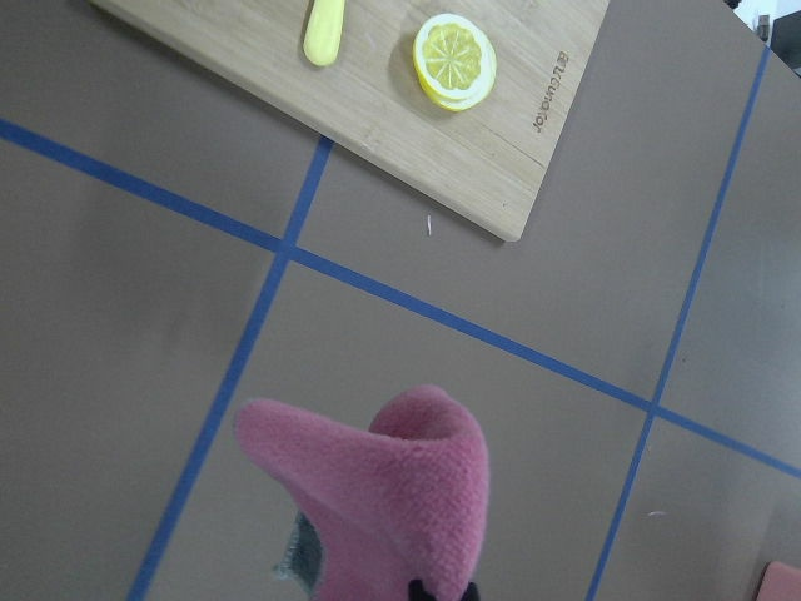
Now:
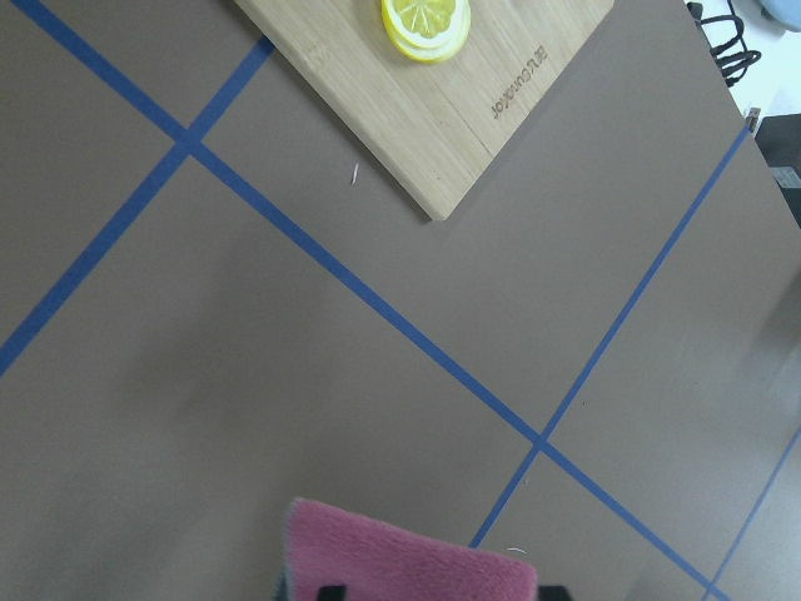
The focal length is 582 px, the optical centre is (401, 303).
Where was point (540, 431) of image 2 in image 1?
[650, 398]
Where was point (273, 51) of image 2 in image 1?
[333, 146]
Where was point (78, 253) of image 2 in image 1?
[226, 375]
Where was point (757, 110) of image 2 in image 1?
[766, 17]
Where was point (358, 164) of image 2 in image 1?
[429, 216]
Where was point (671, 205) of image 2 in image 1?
[717, 151]
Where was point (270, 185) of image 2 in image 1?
[362, 262]
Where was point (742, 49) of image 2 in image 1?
out of view
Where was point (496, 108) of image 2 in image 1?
[537, 123]
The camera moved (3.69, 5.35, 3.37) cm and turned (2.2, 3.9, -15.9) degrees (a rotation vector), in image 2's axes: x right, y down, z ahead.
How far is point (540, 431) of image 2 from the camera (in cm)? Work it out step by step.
Match in image 1: (650, 398)
Lens distortion: small
Without the rotation = (650, 398) rotated by (-2.2, -3.9, 15.9) degrees = (569, 477)
Shift in y = 477 − 431 = 46 px
Pixels from centre = 477 − 303 = 174 px
Depth = (focal length × move down − pixels from centre × move ahead) ÷ shift = (582 × 5.35 − 174 × 3.37) ÷ 46 = (3113.7 − 586.38) ÷ 46 = 2527.32 ÷ 46 = 54.9 cm
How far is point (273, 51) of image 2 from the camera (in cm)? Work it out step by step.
Match in image 1: (333, 146)
Lens distortion: small
Without the rotation = (333, 146) rotated by (-2.2, -3.9, 15.9) degrees = (337, 150)
Shift in y = 150 − 51 = 99 px
Pixels from centre = 150 − 303 = -153 px
Depth = (focal length × move down − pixels from centre × move ahead) ÷ shift = (582 × 5.35 − (-153) × 3.37) ÷ 99 = (3113.7 − (-515.61)) ÷ 99 = 3629.31 ÷ 99 = 36.7 cm
